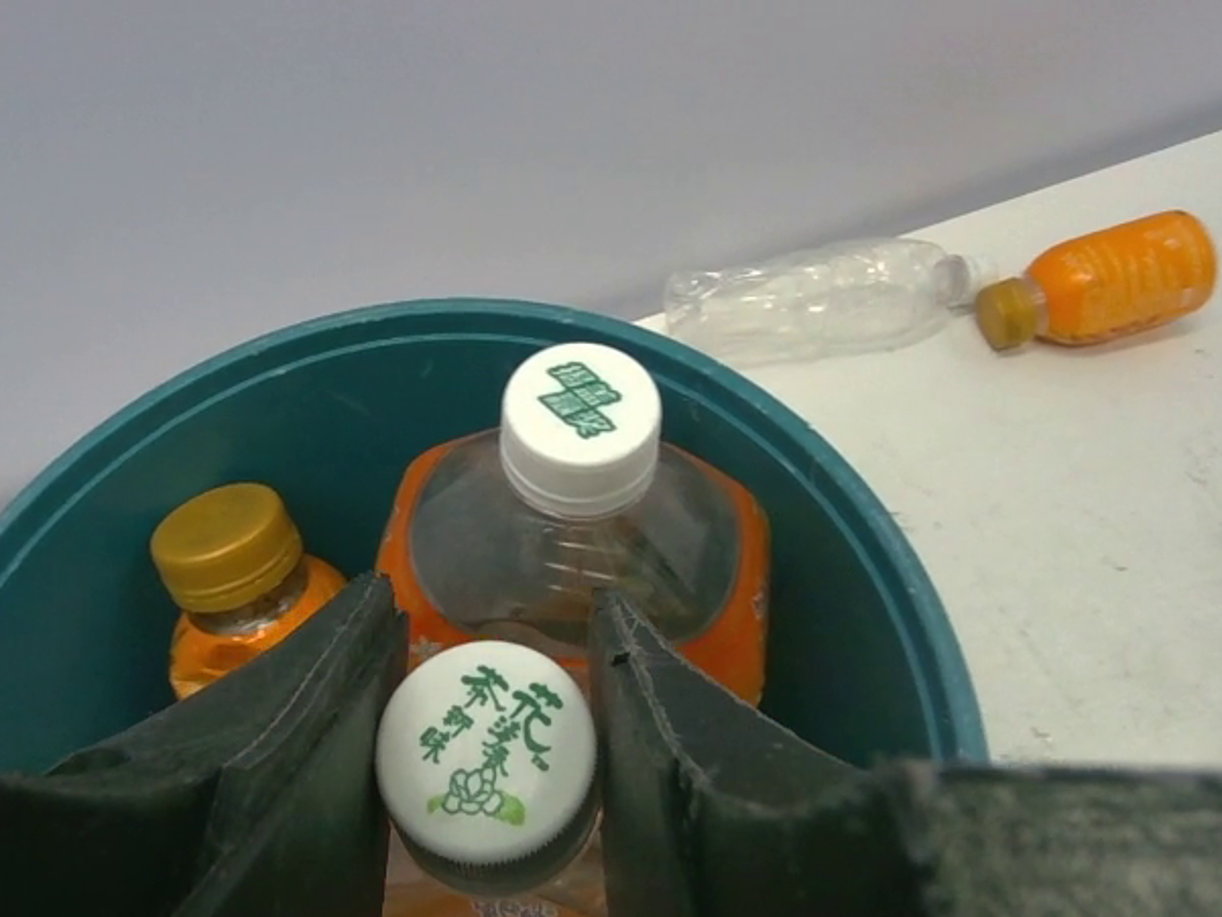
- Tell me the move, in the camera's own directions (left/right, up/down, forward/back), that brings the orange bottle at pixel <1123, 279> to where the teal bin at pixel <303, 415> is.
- 0.412m to the left, 0.102m down, 0.243m back
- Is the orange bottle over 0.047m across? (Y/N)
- Y
